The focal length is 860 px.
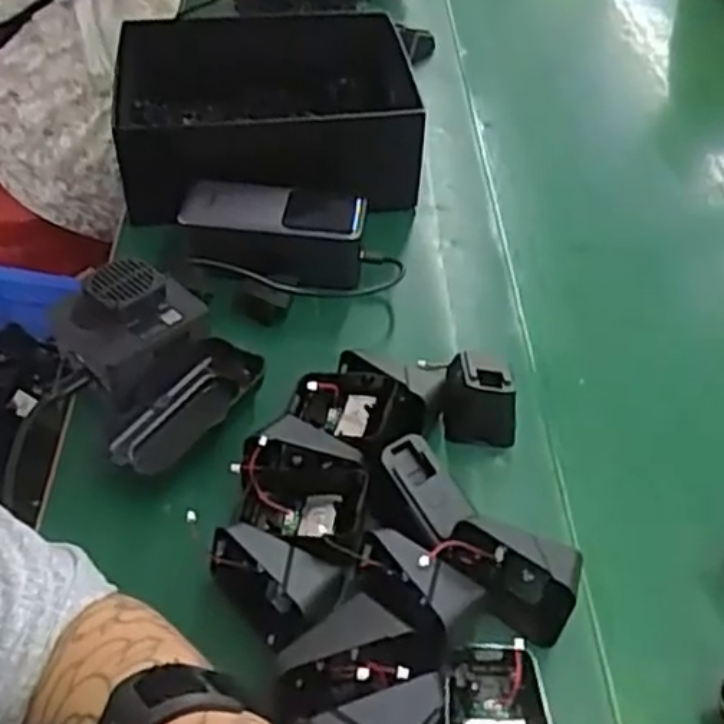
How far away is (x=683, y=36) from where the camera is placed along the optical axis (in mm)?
1184

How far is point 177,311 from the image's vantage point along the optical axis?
547 mm

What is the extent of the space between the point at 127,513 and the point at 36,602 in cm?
19.5

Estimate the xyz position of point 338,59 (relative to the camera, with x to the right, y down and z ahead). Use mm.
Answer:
(-22, -278, 791)

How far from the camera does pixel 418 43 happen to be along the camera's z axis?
913mm

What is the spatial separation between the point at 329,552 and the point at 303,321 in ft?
0.664

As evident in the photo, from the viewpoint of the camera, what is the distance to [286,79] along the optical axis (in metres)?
0.794

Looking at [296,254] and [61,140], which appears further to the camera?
[61,140]

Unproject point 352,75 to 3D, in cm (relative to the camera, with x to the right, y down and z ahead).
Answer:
(-0.9, -26.4, 79.3)

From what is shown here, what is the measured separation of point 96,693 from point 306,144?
1.635ft

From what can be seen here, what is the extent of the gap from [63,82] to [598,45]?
0.665 m

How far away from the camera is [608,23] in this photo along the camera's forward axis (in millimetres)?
1090

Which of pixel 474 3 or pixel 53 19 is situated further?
pixel 474 3

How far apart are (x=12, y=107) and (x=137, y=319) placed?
0.588 metres

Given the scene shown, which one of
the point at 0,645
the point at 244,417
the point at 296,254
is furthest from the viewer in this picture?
the point at 296,254

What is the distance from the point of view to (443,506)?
1.546 ft

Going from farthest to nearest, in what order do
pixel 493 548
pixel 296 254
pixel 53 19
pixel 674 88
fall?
pixel 674 88 → pixel 53 19 → pixel 296 254 → pixel 493 548

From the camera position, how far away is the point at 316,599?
0.417 m

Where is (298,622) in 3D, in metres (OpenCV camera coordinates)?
(-0.030, 0.123, 0.408)

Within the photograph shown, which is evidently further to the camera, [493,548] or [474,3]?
[474,3]

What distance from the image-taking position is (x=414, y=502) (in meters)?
0.468

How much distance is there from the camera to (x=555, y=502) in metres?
0.513

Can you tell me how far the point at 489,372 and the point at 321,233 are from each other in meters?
0.160
